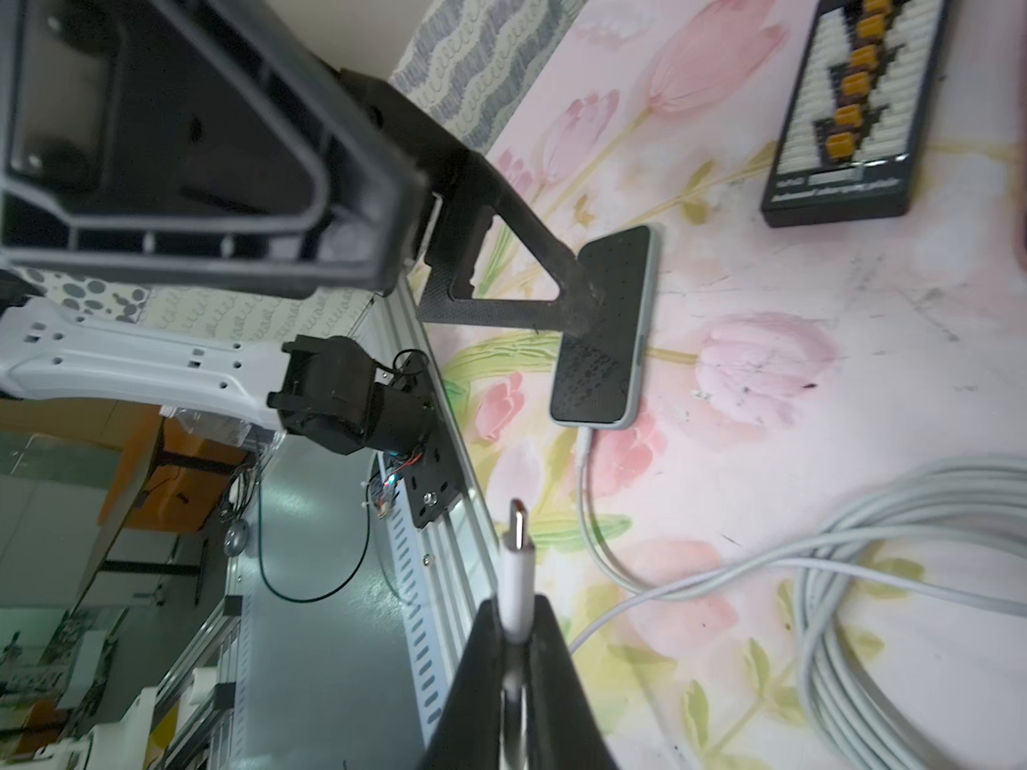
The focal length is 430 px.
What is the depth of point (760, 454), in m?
0.235
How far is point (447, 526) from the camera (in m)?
0.404
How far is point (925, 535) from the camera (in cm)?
17.9
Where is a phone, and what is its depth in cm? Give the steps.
Pixel: (599, 370)
Endpoints: (591, 426), (618, 233)
Size in pixels = sqrt((618 - 591)^2 + (426 - 233)^2) = 195 px
Actual size: about 14.9 cm
Distance from the camera = focal length * actual size / size in pixels = 430 * 14.9 / 195 = 32.9 cm
